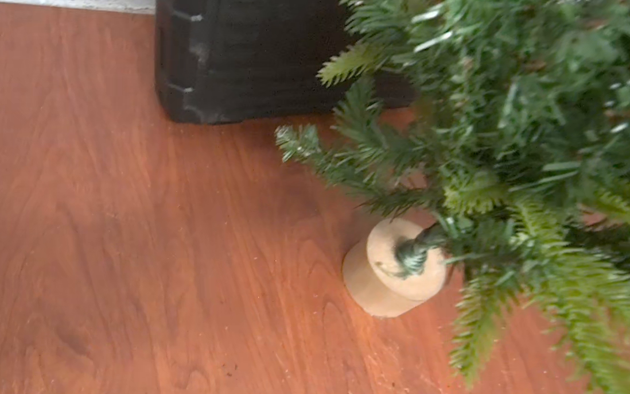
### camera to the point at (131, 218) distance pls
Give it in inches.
12.7 inches

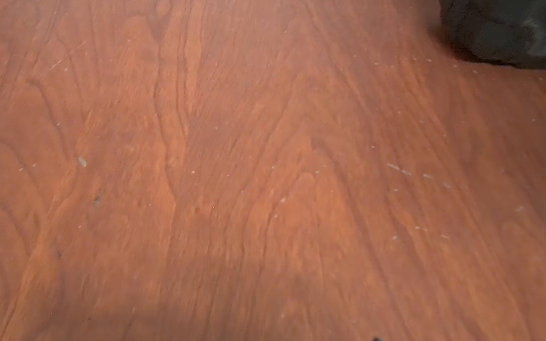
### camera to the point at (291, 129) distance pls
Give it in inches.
8.3 inches

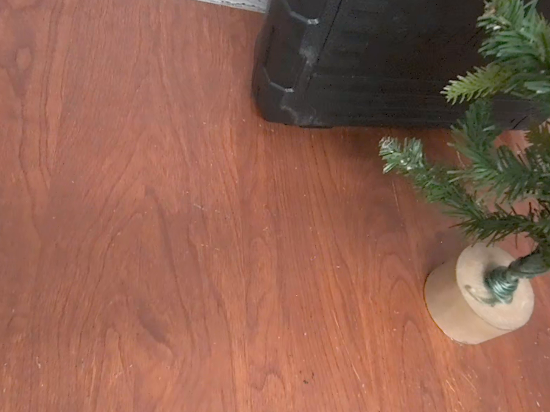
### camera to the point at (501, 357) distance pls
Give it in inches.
14.2 inches

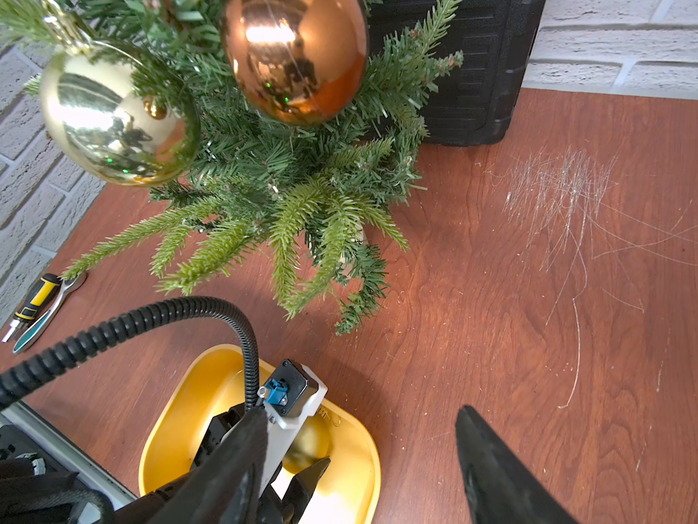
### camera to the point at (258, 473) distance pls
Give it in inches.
3.6 inches

